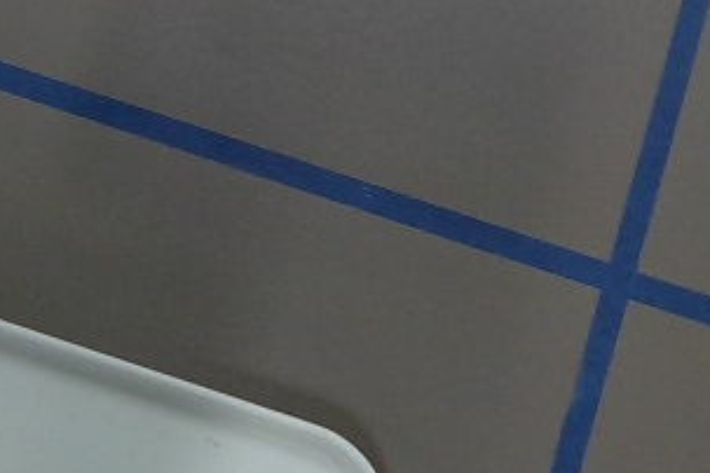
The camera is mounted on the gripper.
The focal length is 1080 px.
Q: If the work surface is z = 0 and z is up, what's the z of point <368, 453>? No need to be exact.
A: 0 mm
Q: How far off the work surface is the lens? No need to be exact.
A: 382 mm
